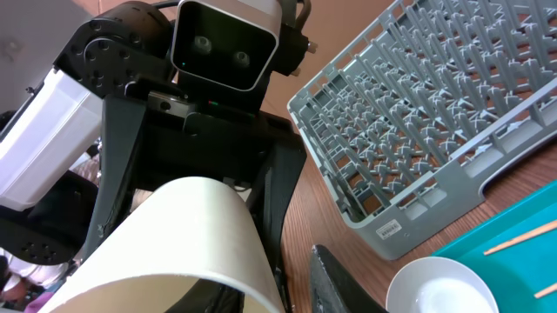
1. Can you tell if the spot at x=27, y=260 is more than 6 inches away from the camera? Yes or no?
Yes.
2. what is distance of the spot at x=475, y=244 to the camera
Roughly 36.7 centimeters.
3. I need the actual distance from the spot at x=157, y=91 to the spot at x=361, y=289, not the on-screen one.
Best guess: 14.3 centimeters.
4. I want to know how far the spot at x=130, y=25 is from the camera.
I'd say 19.3 centimeters.
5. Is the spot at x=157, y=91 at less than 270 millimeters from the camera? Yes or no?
Yes.
